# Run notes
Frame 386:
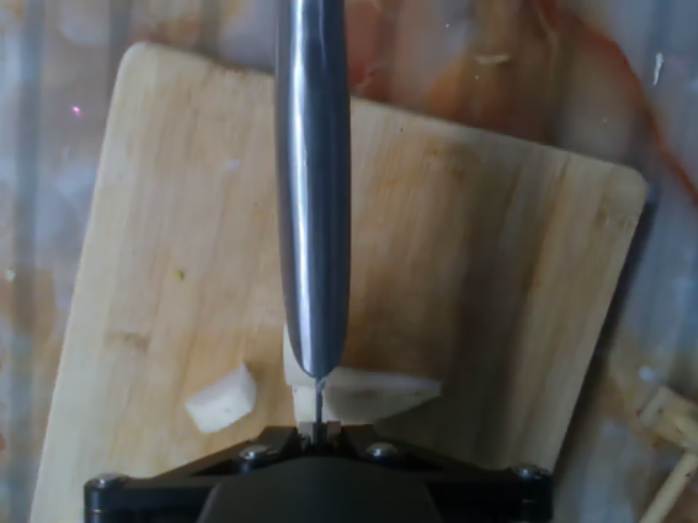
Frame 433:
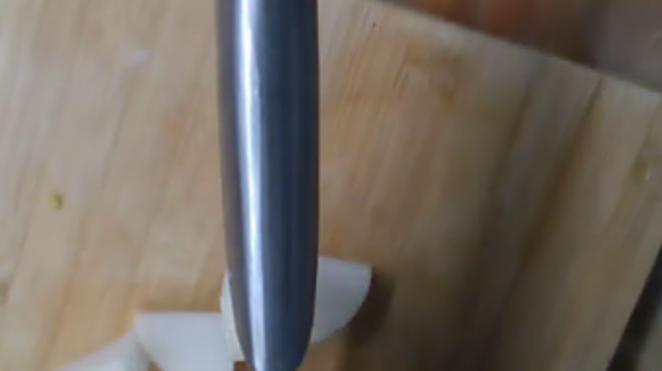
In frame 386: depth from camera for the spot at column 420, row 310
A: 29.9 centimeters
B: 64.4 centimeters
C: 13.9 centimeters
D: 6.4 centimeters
A
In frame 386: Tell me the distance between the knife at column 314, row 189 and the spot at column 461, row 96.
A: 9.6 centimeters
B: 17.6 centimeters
B
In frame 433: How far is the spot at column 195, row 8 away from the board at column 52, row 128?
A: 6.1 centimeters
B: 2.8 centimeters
A
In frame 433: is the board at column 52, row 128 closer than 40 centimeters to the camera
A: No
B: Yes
B
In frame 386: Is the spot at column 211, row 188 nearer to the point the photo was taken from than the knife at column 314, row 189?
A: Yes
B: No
B
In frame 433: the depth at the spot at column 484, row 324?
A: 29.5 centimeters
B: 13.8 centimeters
A
